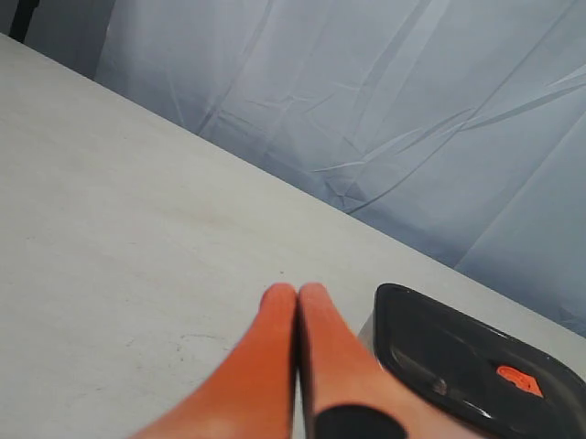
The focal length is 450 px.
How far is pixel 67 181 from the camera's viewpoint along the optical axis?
0.436m

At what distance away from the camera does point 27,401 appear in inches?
10.22

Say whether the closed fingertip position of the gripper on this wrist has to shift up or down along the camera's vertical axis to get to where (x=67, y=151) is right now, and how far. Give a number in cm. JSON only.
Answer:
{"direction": "up", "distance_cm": 8.2}

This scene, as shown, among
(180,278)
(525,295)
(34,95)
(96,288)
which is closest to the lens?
(96,288)

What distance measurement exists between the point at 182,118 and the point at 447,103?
1.354ft

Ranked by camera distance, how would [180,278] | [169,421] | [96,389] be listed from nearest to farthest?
[169,421]
[96,389]
[180,278]

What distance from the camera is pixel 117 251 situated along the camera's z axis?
15.48 inches

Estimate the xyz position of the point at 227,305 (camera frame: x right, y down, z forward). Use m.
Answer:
(-0.058, 0.096, 0.406)

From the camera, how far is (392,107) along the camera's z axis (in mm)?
695

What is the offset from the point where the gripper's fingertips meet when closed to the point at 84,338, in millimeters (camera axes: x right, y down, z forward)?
(-142, 63, 189)

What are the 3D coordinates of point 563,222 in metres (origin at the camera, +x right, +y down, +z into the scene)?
(0.449, 0.039, 0.753)

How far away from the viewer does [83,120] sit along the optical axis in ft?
1.791

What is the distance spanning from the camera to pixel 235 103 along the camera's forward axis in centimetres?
71.1

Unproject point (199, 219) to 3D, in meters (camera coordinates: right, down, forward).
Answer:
(-0.101, 0.023, 0.493)

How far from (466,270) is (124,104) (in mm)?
628

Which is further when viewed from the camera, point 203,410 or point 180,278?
point 180,278

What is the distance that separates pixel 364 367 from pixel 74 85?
638mm

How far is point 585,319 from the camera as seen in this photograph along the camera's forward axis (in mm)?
831

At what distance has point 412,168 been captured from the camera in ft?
2.409

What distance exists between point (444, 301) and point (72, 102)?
0.558 meters

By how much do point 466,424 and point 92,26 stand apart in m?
0.691

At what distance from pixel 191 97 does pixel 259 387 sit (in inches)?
26.96

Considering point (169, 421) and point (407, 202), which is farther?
point (407, 202)

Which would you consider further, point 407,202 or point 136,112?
point 407,202

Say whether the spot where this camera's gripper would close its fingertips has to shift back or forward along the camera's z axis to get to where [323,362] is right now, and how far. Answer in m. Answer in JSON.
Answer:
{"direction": "back", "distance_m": 0.040}

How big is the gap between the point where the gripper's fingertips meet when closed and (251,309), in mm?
308

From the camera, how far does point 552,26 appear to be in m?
0.628
